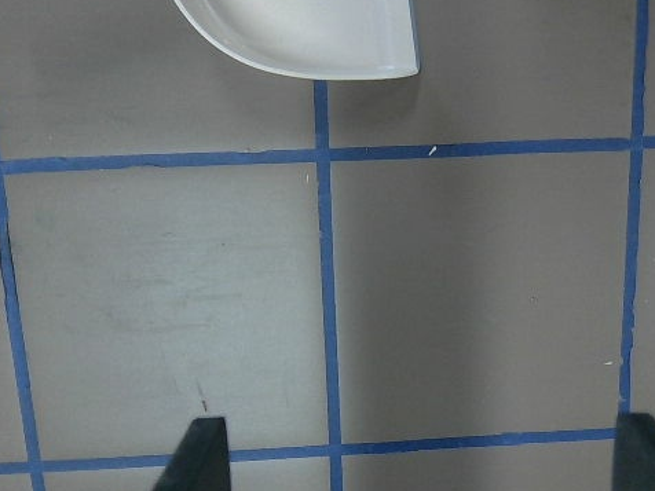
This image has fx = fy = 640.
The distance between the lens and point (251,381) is 51.0 centimeters.
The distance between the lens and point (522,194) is 48.6 centimeters.
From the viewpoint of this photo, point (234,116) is 48.0 centimeters away.
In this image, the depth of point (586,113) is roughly 47.7 centimeters.
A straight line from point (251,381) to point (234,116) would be 20.4 centimeters long.
